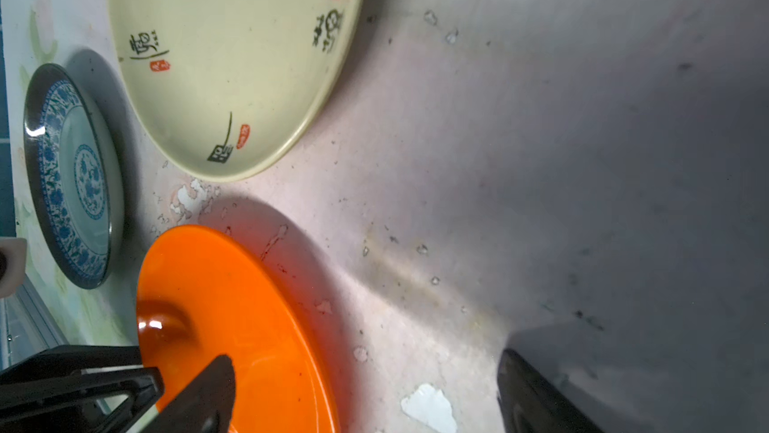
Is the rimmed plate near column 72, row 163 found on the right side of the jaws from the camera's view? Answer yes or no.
No
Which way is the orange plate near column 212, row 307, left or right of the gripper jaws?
left
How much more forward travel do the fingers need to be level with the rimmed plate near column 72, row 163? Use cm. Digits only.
16.2
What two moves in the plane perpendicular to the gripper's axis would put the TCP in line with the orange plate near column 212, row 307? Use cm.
7.9 to the left, 3.6 down
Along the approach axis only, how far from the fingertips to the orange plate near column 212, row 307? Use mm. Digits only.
56
